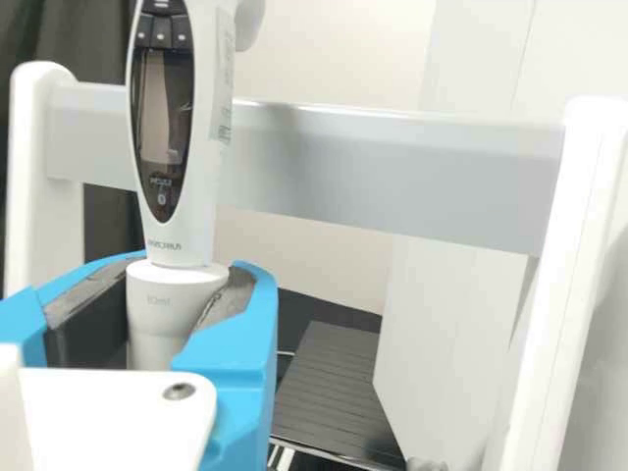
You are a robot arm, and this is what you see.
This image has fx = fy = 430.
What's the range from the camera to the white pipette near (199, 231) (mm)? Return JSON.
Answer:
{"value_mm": 114}
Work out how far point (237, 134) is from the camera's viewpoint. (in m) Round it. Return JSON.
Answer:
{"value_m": 0.20}
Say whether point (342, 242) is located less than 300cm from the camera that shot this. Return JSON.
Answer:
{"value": true}
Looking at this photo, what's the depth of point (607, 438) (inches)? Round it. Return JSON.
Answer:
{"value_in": 8}
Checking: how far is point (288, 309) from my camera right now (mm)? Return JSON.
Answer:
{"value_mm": 1110}
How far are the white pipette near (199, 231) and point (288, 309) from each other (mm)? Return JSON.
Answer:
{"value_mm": 1017}
